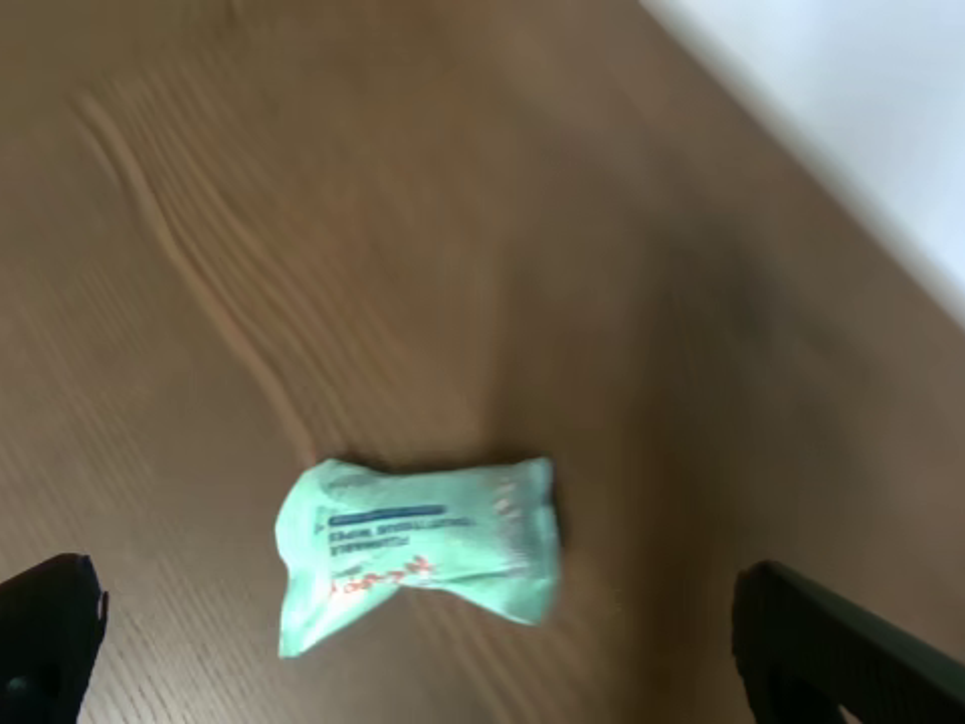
- distance, fingertips to the packet seen at (x=449, y=531): 7.0 inches
